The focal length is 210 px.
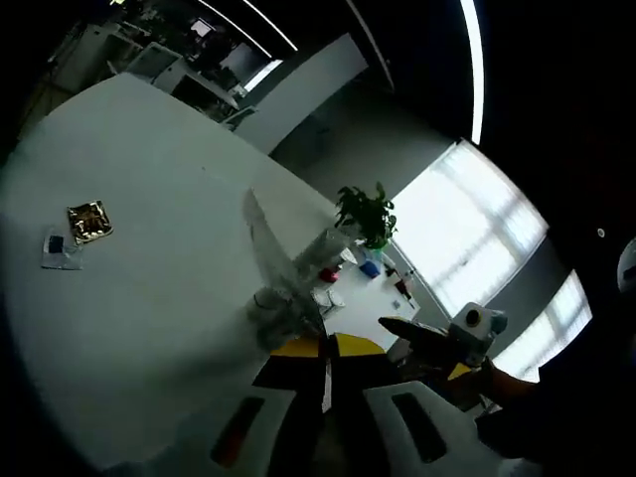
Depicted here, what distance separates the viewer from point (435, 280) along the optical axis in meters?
2.19

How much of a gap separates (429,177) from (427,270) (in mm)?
1231

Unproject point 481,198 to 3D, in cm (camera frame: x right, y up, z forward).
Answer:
(201.7, 50.4, 205.9)

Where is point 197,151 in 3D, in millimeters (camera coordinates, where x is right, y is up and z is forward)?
(-370, 257, 506)

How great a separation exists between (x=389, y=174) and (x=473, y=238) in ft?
4.72

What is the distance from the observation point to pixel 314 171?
10.938ft

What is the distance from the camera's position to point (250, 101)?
2.50 metres

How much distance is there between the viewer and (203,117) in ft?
2.41

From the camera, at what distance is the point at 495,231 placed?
190.3 centimetres

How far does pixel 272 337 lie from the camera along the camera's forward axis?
260mm

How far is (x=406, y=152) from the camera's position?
266.6 centimetres

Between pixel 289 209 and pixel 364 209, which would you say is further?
pixel 364 209

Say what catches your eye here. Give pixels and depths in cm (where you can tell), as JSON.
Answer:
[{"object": "small clear sachet", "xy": [58, 247]}, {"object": "gold foil square", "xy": [88, 221]}, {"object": "clear plastic packet", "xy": [283, 268]}, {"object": "white table", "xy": [149, 199], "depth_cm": 26.1}]

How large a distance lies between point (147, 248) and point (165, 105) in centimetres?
68.0

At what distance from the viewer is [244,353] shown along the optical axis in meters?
0.23

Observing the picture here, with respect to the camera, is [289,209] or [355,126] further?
[355,126]

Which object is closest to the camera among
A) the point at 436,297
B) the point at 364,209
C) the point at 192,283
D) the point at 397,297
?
the point at 192,283

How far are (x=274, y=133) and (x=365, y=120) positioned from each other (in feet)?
4.97
